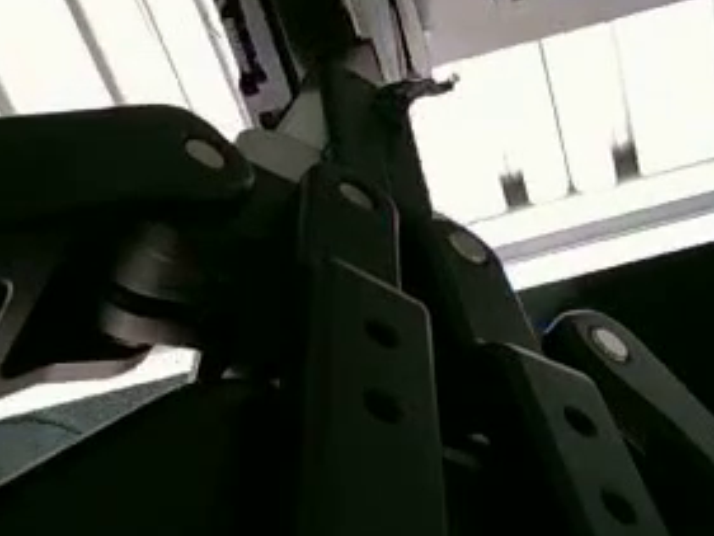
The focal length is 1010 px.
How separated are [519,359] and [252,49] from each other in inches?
3.27

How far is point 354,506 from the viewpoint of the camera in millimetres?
73

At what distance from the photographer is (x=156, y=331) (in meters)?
0.109

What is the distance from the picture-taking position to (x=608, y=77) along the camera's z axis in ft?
1.118

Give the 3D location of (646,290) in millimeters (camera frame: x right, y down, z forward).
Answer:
(370, 27, 1331)

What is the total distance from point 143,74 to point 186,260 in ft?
0.783

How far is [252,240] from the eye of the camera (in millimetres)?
110

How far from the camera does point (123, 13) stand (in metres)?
0.317

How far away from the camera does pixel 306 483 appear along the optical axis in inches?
2.85

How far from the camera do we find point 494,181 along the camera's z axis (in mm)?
363

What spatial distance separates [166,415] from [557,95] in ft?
0.928

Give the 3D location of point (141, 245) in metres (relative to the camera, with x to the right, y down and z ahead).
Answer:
(-0.023, -0.002, 0.104)

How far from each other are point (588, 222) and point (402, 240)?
262mm

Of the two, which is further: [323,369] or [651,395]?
[651,395]

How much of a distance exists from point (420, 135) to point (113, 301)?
25.2 cm

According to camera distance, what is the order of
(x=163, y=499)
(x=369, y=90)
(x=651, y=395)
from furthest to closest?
(x=369, y=90) > (x=651, y=395) > (x=163, y=499)

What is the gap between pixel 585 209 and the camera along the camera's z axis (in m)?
0.372

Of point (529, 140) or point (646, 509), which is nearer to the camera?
point (646, 509)

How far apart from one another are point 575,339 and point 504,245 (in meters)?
0.263

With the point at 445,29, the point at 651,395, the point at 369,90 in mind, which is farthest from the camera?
the point at 445,29

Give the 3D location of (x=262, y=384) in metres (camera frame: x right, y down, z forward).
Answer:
(-0.009, 0.010, 0.092)

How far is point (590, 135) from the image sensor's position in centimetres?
35.3

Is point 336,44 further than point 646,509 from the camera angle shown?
Yes
